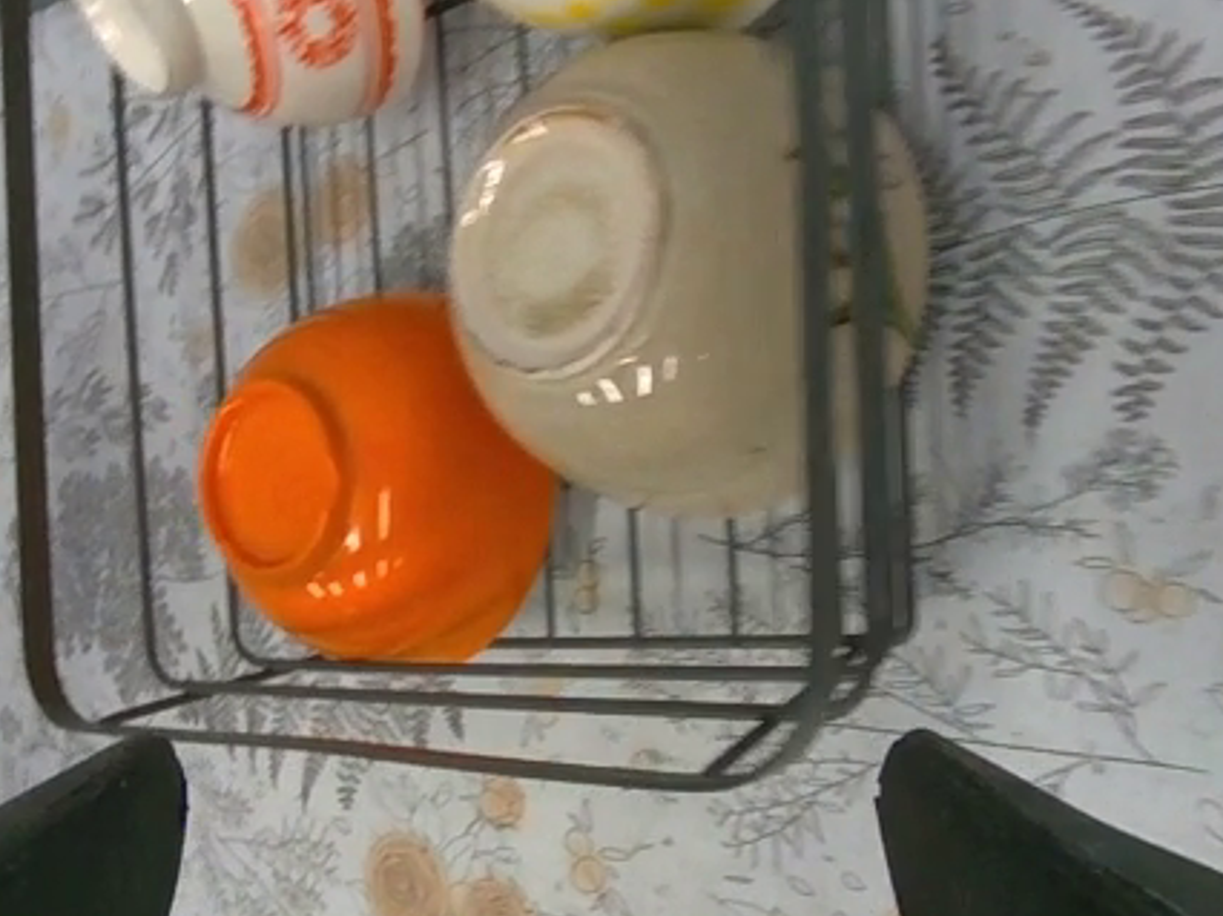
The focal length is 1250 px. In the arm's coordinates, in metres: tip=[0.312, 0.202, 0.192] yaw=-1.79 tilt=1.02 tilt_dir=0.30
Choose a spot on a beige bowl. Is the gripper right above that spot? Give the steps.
Beige bowl: pixel (621, 245)
Where the gripper would land: (1036, 655)
Error right in the picture ≈ -0.055 m
Error up in the picture ≈ 0.088 m
Picture right, in the arm's axes = (cos(yaw), sin(yaw)) = (cos(-1.79), sin(-1.79)) = (-0.217, -0.976)
Picture up, in the arm's axes = (-sin(yaw), cos(yaw)) = (0.976, -0.217)
Move = error right × picture right + error up × picture up = -0.055 × (-0.217, -0.976) + 0.088 × (0.976, -0.217) = (0.098, 0.035) m
Target = tip + move = (0.312, 0.202) + (0.098, 0.035) = (0.410, 0.237) m
Distance to move = √(0.098² + 0.035²) = 0.104 m
Lined up (within 0.02 m)? 0.104 ≥ 0.02, so no
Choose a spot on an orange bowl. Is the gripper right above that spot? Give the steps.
Orange bowl: pixel (377, 498)
Where the gripper would land: (1036, 655)
Error right in the picture ≈ -0.145 m
Error up in the picture ≈ 0.039 m
Picture right, in the arm's axes = (cos(yaw), sin(yaw)) = (cos(-1.79), sin(-1.79)) = (-0.217, -0.976)
Picture up, in the arm's axes = (-sin(yaw), cos(yaw)) = (0.976, -0.217)
Move = error right × picture right + error up × picture up = -0.145 × (-0.217, -0.976) + 0.039 × (0.976, -0.217) = (0.070, 0.133) m
Target = tip + move = (0.312, 0.202) + (0.070, 0.133) = (0.382, 0.335) m
Distance to move = √(0.070² + 0.133²) = 0.150 m
Lined up (within 0.02 m)? 0.150 ≥ 0.02, so no
